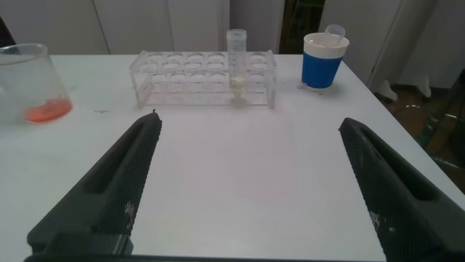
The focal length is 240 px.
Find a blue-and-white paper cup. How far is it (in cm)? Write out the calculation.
Pixel: (322, 57)
Edges: (303, 58), (338, 66)
Size in pixels = √((338 − 303)² + (66 − 58)²) = 36 px
Real size ≈ 6.3 cm
Depth = focal length × real size ÷ size in pixels = 240 × 6.3 ÷ 36 = 42.0 cm
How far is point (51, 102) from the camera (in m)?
0.377
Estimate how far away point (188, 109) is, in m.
0.408
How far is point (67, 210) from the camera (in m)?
0.070
